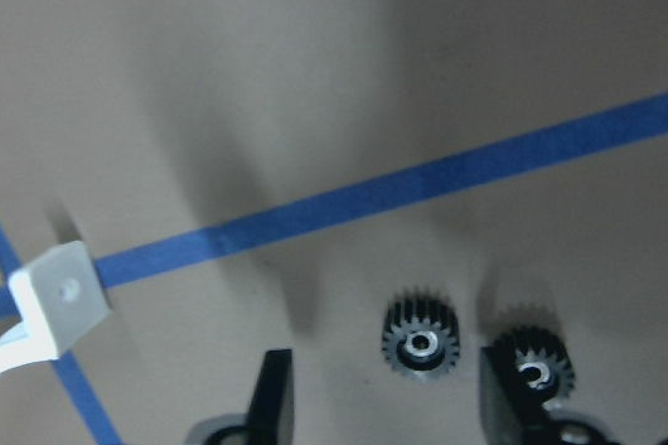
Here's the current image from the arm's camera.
fingertips → the small black bearing gear at pixel (419, 344): 1.4 cm
